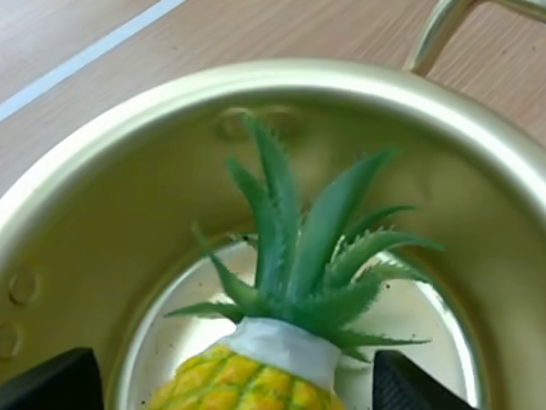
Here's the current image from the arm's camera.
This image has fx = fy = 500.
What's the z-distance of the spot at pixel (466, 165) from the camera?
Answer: Around 13.0 centimetres.
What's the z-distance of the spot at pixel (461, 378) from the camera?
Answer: Around 15.6 centimetres.
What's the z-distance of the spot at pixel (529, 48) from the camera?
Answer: Around 23.4 centimetres.
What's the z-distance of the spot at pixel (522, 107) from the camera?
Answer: Around 21.6 centimetres.
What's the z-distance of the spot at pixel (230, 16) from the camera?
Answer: Around 28.2 centimetres.
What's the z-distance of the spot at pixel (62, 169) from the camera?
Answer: Around 14.4 centimetres.
